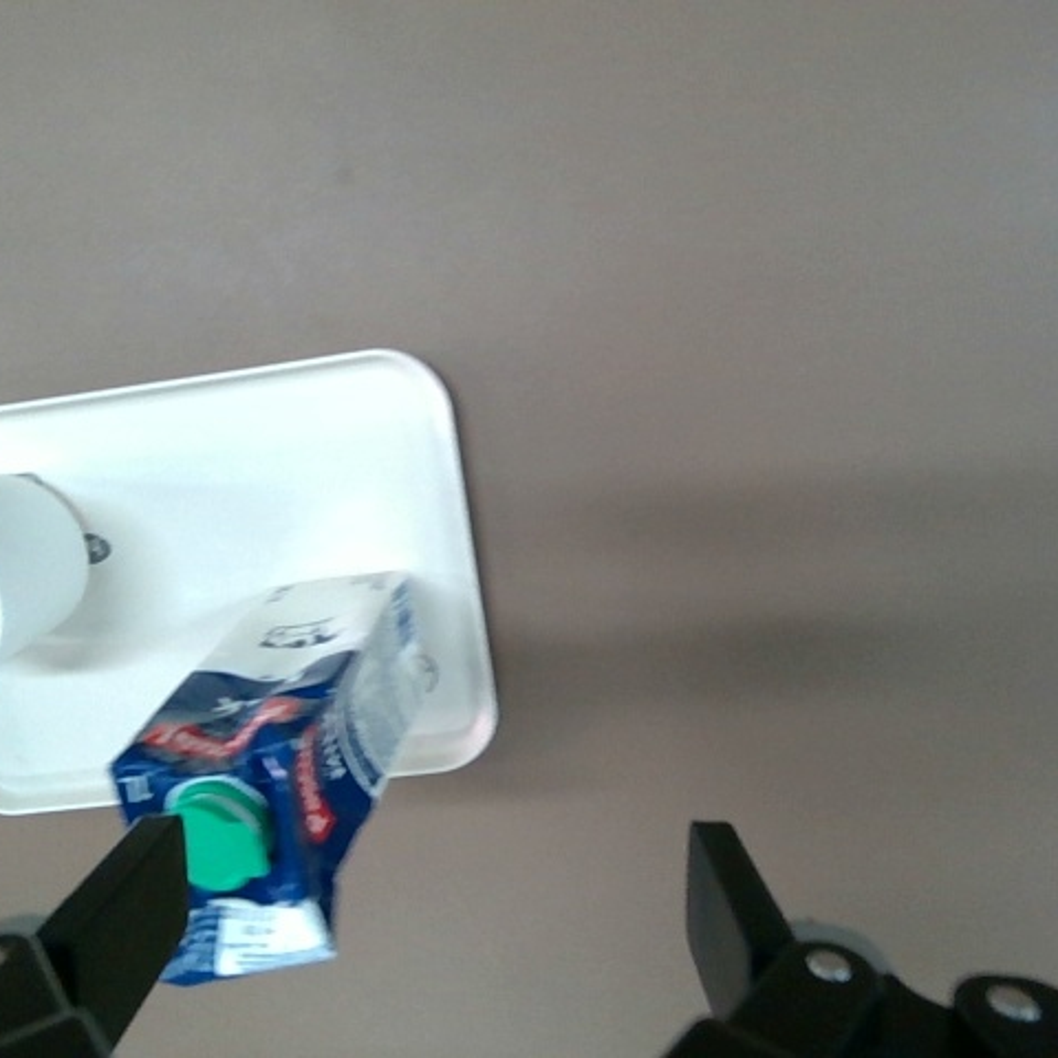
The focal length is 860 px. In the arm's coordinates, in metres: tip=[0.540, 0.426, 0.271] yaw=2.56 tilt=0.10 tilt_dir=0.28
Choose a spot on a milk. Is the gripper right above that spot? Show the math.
Milk: pixel (265, 796)
Going straight down, the gripper lands at: (510, 545)
Gap right in the image ≈ -0.065 m
Gap up in the image ≈ -0.037 m
Image right, in the arm's axes = (cos(yaw), sin(yaw)) = (cos(2.56), sin(2.56)) = (-0.836, 0.549)
Image up, in the arm's axes = (-sin(yaw), cos(yaw)) = (-0.549, -0.836)
Move = gap right * image right + gap up * image up = -0.065 * (-0.836, 0.549) + (-0.037) * (-0.549, -0.836) = (0.075, -0.005) m
New position = tip + move = (0.540, 0.426) + (0.075, -0.005) = (0.615, 0.421) m
Distance to move = sqrt(0.075^2 + (-0.005)^2) = 0.075 m
Lined up (within 0.02 m)? 0.075 >= 0.02, so no
